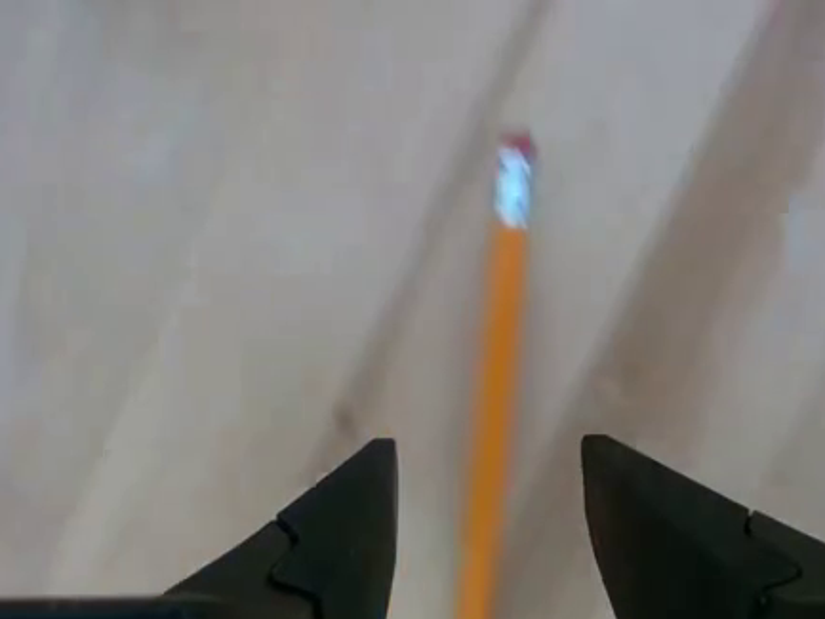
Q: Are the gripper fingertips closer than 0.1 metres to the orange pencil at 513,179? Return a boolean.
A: True
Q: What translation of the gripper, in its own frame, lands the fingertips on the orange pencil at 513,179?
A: Right by 0.009 metres, up by 0.044 metres and forward by 0.049 metres
